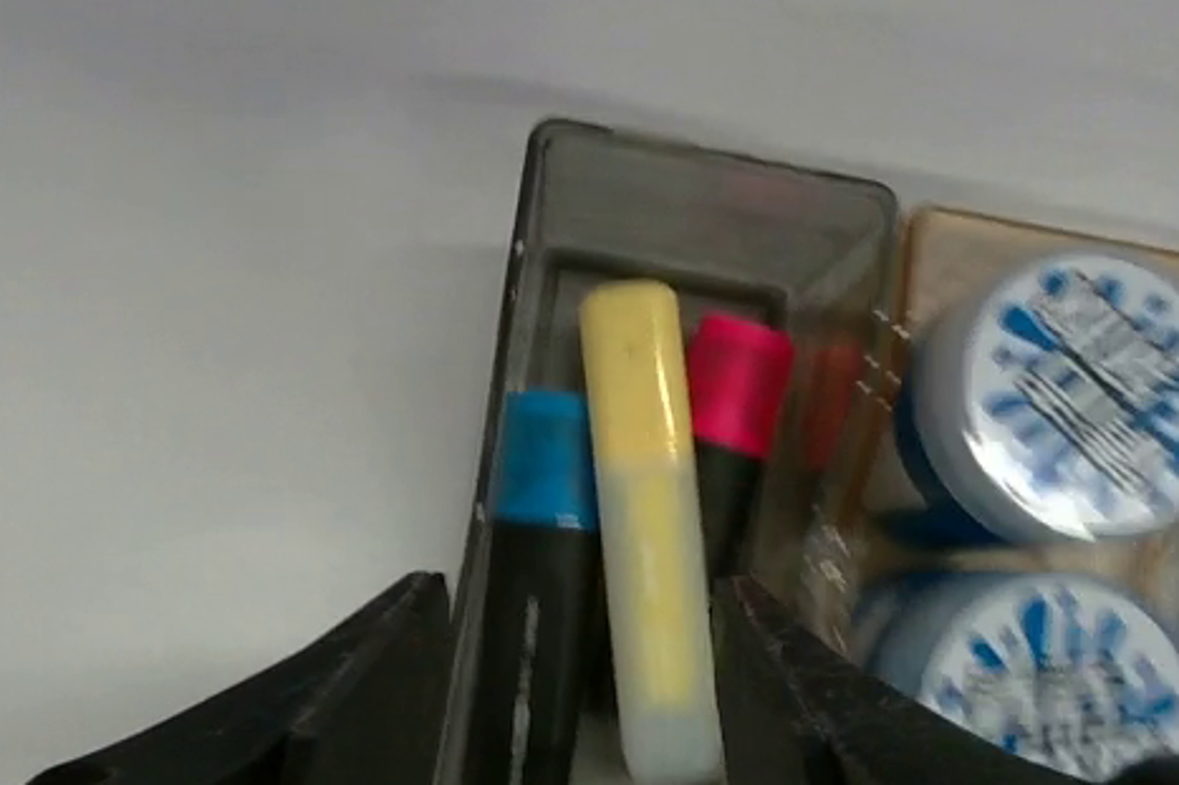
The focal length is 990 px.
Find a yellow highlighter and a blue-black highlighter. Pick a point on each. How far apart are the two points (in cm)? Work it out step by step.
Yellow highlighter: at (627, 319), depth ≈ 23.4 cm
Blue-black highlighter: at (544, 574), depth ≈ 23.7 cm
Gap across the image ≈ 6.4 cm
Depth gap = 23.7 − 23.4 = 0.3 cm
Total distance = √(gap across the image² + depth gap²) = √(6.4² + 0.3²) = 6.4 cm
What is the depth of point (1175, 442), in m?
0.20
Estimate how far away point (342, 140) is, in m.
0.27
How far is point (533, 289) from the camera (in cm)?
26.4
